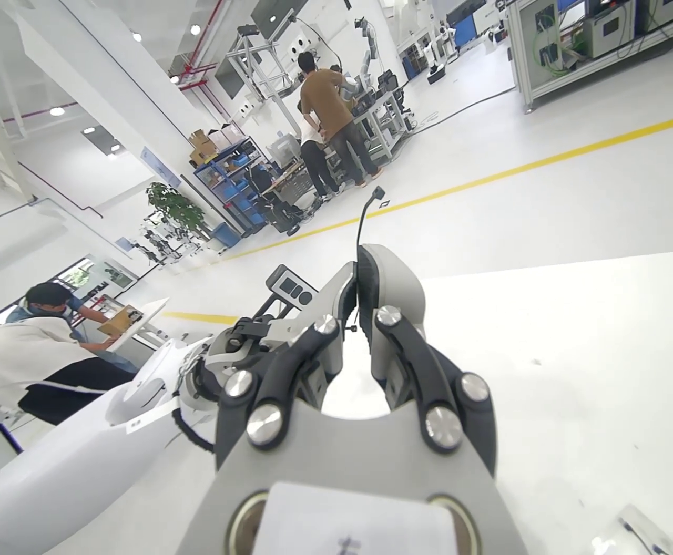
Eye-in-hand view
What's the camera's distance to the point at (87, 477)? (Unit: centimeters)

It's roughly 19.3 cm from the lens.

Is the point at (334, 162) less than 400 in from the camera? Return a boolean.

true

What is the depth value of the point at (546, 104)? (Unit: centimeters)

Close to 229.5 cm.

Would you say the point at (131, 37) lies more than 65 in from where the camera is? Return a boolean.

true

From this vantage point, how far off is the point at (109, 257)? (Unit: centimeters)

I'd estimate 520.4 cm.

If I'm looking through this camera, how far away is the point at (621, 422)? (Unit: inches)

Looks like 9.6 in.

